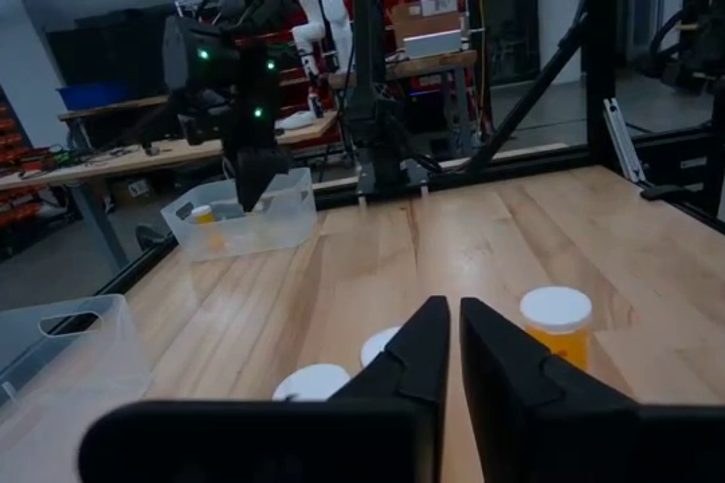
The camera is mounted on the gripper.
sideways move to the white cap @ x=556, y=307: right: 0.08 metres
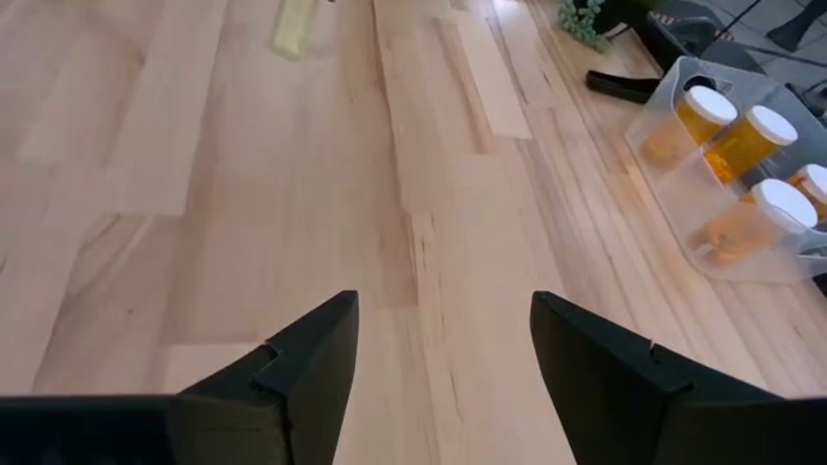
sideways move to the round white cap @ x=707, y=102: right: 0.25 metres
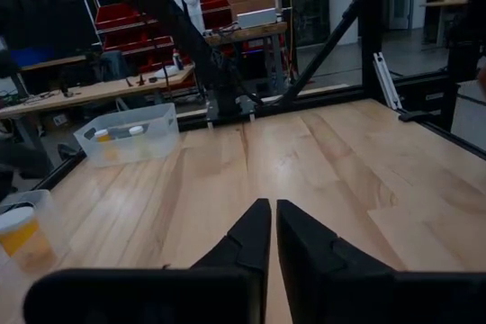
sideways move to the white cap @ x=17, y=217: left: 0.28 metres
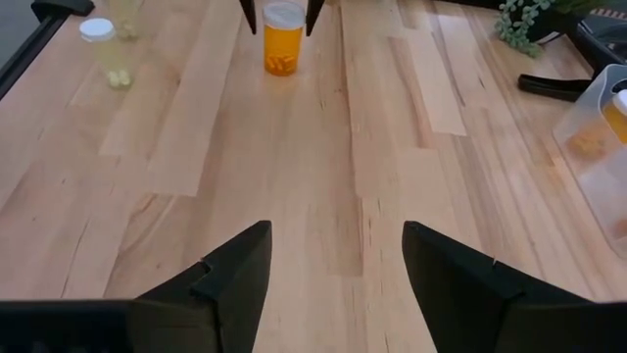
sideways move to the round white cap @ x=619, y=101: right: 0.29 metres
